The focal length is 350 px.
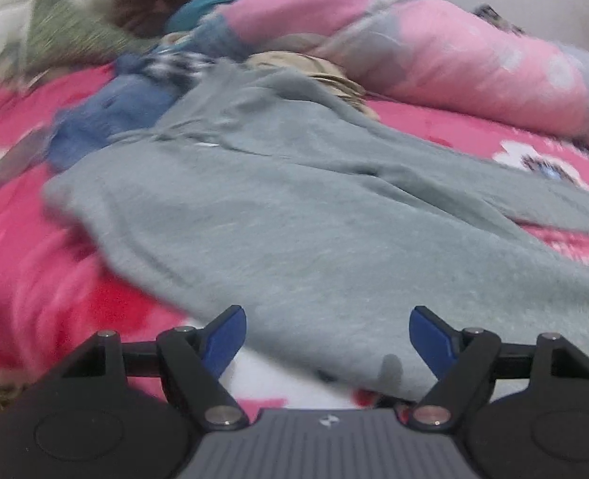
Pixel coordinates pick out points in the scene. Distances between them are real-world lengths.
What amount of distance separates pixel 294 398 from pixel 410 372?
65 mm

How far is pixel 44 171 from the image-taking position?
300 millimetres

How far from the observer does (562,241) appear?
338 millimetres

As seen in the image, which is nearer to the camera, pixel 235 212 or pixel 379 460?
pixel 379 460

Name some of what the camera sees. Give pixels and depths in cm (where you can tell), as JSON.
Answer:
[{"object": "pink quilt", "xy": [444, 38], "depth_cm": 59.1}, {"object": "pink bed cover", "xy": [17, 265]}, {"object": "grey garment", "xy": [316, 199], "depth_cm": 29.6}]

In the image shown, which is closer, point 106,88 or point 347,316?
point 347,316

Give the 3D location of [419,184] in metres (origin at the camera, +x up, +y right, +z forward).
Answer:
(0.053, 0.119, 0.320)

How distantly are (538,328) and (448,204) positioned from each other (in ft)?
0.478

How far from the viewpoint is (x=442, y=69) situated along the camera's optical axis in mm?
606

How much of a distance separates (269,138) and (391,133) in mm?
193

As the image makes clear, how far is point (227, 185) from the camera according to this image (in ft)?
0.971

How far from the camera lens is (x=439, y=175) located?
41.4 cm

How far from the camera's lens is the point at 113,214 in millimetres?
215

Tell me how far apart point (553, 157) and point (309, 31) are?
582 millimetres

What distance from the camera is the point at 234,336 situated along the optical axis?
121 millimetres

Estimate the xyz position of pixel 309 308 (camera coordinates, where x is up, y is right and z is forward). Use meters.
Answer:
(-0.042, 0.009, 0.211)

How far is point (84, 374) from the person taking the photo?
7.7cm

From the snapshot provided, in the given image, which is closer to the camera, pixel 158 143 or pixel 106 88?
pixel 158 143
